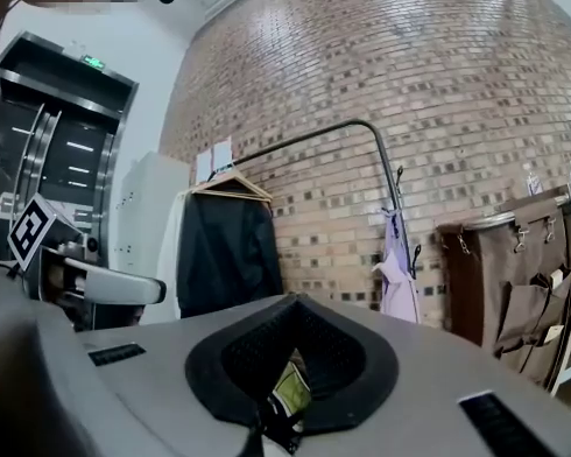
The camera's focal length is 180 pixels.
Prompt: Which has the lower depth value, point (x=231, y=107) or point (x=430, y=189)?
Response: I'd say point (x=430, y=189).

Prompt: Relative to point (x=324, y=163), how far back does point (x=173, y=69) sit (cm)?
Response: Point (x=173, y=69) is farther by 113.5 cm.

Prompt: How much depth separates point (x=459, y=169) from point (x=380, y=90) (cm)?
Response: by 16.1 cm

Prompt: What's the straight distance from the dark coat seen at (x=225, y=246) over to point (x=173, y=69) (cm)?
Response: Around 344.6 cm, point to point.

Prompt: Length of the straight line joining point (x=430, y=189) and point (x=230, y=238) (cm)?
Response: Just about 99.3 cm.

